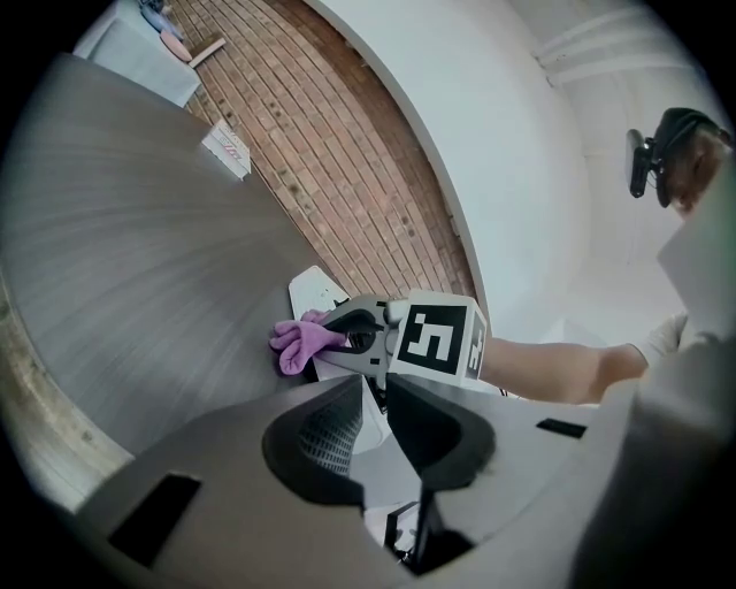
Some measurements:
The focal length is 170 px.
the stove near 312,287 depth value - 330 mm
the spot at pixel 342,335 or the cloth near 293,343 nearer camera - The cloth near 293,343
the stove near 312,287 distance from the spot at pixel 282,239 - 263 mm
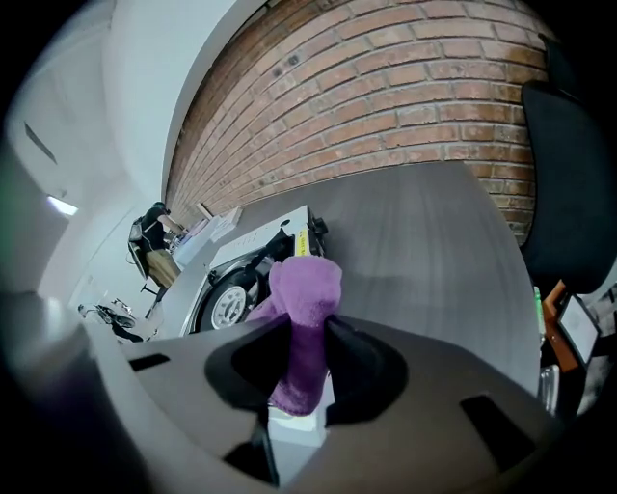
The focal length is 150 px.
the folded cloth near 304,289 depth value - 96 mm
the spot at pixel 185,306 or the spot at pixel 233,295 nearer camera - The spot at pixel 233,295
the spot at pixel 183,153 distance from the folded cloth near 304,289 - 1427 mm
